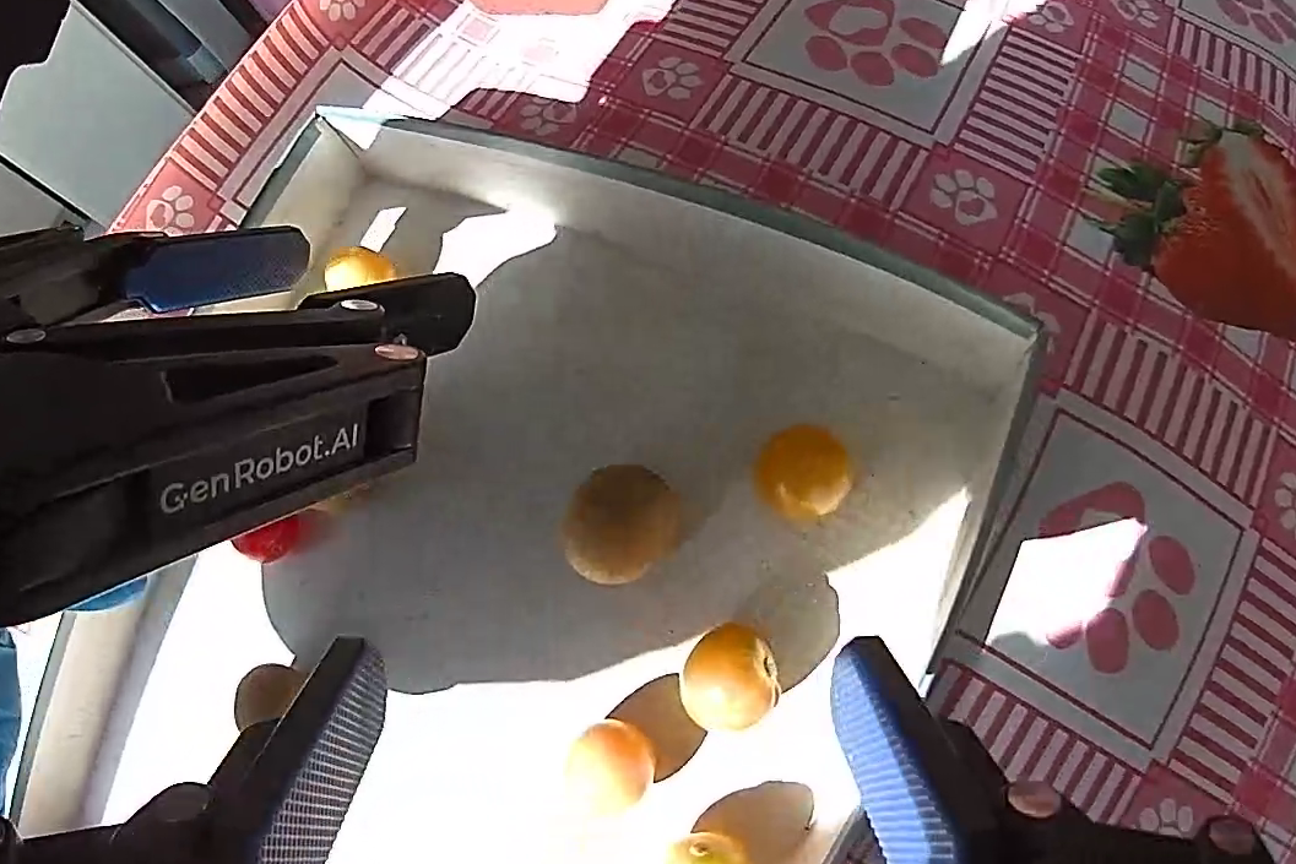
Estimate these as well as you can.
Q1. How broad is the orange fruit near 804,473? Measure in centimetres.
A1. Approximately 2.1 centimetres

